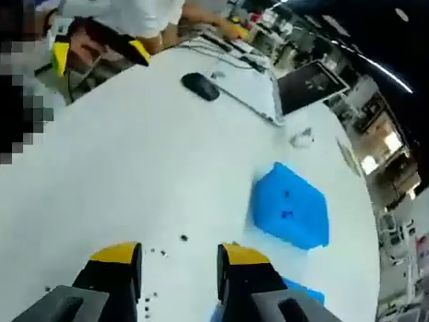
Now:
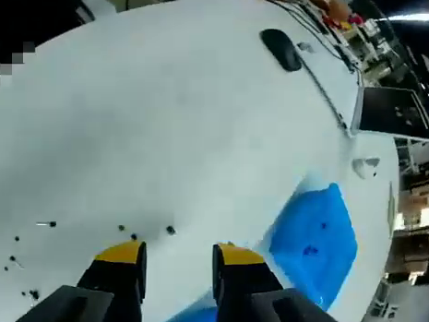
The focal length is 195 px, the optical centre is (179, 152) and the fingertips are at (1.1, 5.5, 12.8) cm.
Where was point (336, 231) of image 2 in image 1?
[299, 193]
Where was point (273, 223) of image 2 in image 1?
[248, 207]
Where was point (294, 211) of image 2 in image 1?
[259, 192]
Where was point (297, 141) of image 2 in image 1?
[237, 148]
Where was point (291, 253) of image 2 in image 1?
[273, 220]
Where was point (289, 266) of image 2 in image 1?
[276, 230]
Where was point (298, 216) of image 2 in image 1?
[263, 194]
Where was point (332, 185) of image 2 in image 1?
[276, 164]
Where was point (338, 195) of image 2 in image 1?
[285, 169]
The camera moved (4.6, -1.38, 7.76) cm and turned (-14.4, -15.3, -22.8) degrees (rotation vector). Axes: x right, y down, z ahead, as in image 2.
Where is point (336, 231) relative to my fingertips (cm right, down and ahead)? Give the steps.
Same point in image 1: (299, 193)
Lens distortion: too large to triangulate
Depth ≈ 21.3 cm
Right of the camera ≈ 24.7 cm
Down from the camera ≈ 12.3 cm
Offset = (right, down, depth) - fingertips = (24.7, 12.3, 21.3) - (1.1, 5.5, 12.8) = (23.6, 6.8, 8.5) cm
Is that point where the fingertips would close? no
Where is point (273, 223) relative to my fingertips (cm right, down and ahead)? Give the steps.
Same point in image 1: (248, 207)
Lens distortion: too large to triangulate
Depth ≈ 20.8 cm
Right of the camera ≈ 11.6 cm
Down from the camera ≈ 8.7 cm
Offset = (right, down, depth) - fingertips = (11.6, 8.7, 20.8) - (1.1, 5.5, 12.8) = (10.5, 3.2, 8.0) cm
Is that point where the fingertips would close? no
